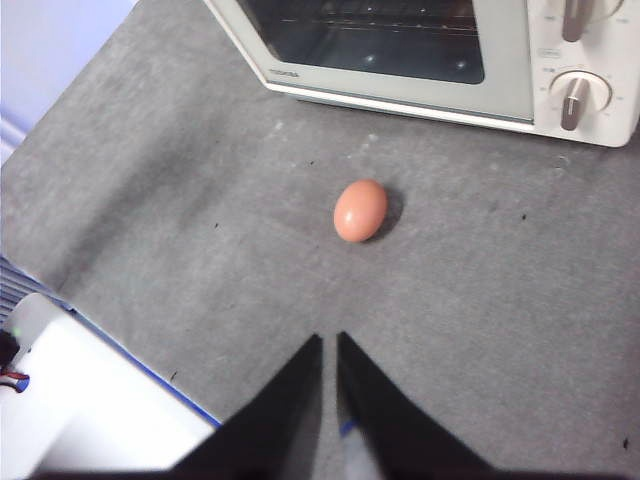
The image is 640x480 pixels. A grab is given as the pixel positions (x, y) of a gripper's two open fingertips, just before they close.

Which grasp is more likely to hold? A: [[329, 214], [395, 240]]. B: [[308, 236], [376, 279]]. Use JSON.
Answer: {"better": "A", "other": "misses"}

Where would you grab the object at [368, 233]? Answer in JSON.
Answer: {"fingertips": [[331, 202], [406, 234]]}

